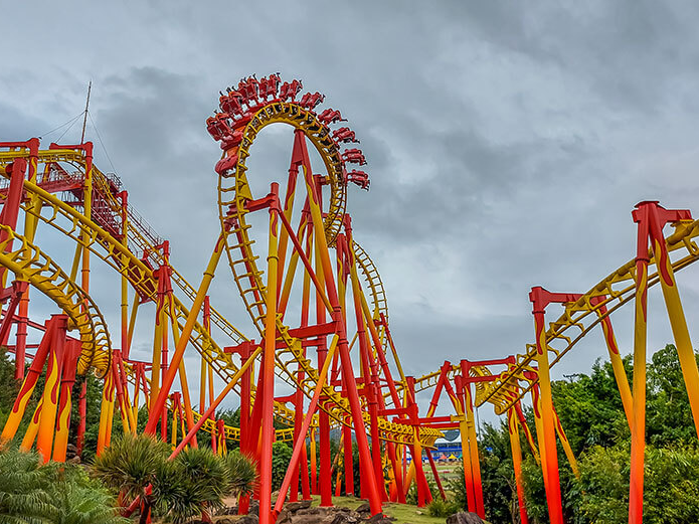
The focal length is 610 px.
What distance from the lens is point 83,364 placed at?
15437 mm

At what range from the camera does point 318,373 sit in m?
14.7

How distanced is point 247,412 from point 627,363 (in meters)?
14.7

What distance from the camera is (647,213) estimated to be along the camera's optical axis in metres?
9.68

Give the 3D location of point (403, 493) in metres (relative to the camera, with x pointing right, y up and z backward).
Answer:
(1.66, -7.09, -18.79)

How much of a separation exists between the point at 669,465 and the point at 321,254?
8352 mm

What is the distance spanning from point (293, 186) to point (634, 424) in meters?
9.83

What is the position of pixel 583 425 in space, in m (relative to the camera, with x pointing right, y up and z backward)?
(7.61, -5.32, -19.95)

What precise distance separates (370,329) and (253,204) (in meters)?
7.15

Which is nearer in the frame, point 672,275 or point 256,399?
point 672,275

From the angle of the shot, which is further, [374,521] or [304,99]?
[304,99]

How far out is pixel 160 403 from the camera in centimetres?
1299

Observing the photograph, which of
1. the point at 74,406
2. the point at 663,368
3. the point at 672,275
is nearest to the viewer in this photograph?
the point at 672,275

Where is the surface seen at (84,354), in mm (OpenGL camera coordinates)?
(-6271, -2191, -14487)

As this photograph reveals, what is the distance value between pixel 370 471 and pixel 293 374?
302 cm

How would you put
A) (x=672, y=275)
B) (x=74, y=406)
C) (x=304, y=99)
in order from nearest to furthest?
(x=672, y=275) → (x=304, y=99) → (x=74, y=406)

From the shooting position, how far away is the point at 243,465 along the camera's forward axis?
38.2 ft

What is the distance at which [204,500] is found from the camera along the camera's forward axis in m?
10.4

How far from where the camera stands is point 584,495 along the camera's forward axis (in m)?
14.7

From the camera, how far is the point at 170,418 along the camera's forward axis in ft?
111

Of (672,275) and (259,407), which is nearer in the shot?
(672,275)

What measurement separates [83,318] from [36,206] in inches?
210

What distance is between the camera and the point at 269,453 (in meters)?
11.0
